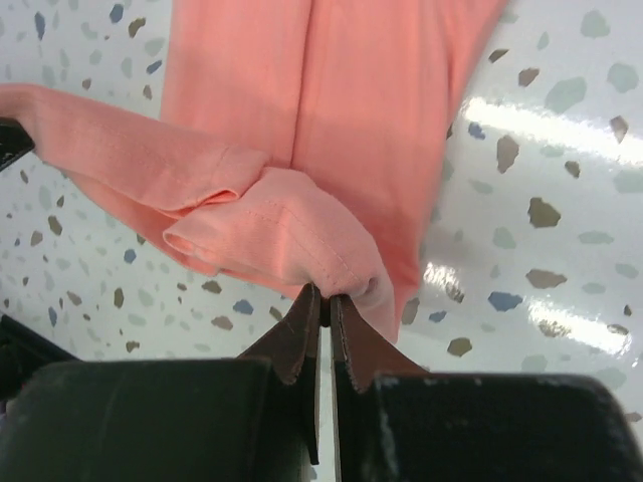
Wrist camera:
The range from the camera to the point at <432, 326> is 260 mm.
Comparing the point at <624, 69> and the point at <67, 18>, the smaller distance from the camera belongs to the point at <624, 69>.
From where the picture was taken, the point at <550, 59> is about 209 mm away.
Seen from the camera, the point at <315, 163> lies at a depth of 259 mm.
